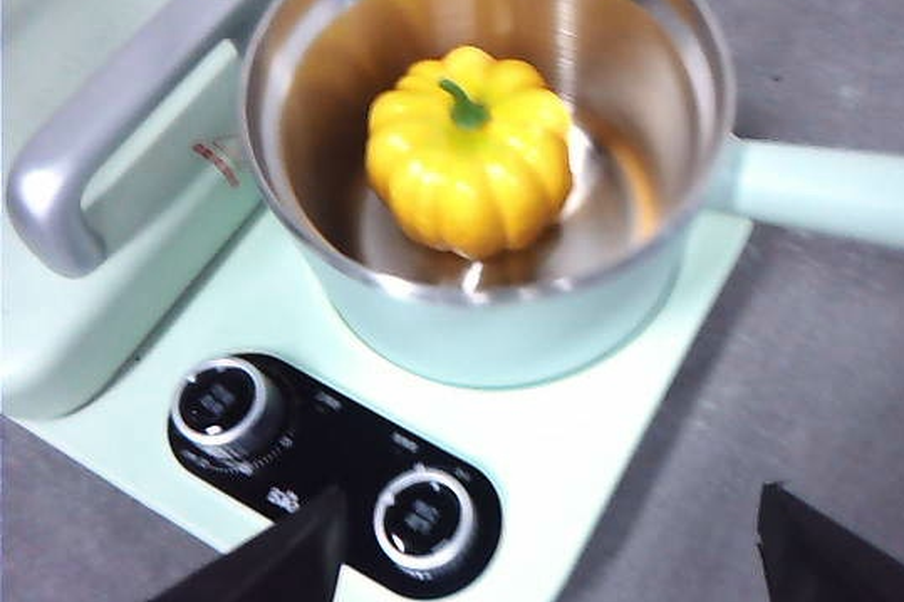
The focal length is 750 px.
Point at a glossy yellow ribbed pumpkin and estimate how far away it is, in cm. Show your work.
Position in the image: (467, 161)
Edge pixels: (468, 47), (468, 257)
Size in the image = 257 - 47 = 210 px
True size ≈ 8.1 cm
Distance from the camera = focal length * true size / size in the image = 750 * 8.1 / 210 = 28.9 cm
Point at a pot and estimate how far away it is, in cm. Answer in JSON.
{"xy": [587, 5], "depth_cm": 27.9}
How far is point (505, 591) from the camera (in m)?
0.264
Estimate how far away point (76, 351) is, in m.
0.269
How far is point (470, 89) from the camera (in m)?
0.285
